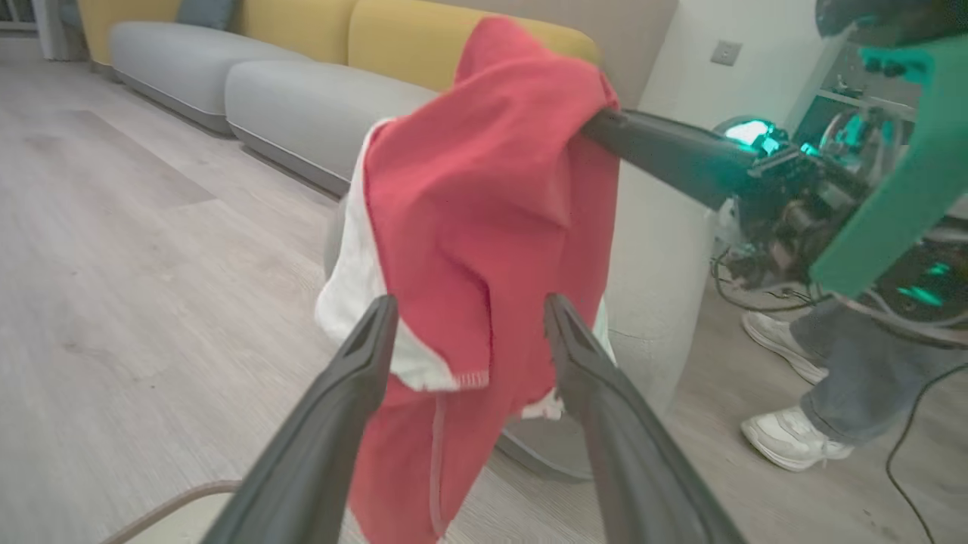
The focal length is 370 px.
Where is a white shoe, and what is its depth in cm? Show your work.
Pixel: (781, 433)
Opposite edges: (776, 464), (809, 421)
Size in pixels = √((809 - 776)² + (464 - 421)²) = 54 px
Real size ≈ 10.7 cm
Distance from the camera = focal length · real size / size in pixels = 370 · 10.7 / 54 = 73.3 cm
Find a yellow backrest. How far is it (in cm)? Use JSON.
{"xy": [408, 32], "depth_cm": 162.1}
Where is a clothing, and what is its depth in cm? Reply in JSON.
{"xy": [882, 367], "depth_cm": 61.1}
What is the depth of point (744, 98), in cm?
150.5
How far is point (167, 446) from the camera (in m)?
0.536
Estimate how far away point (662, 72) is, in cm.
163.9
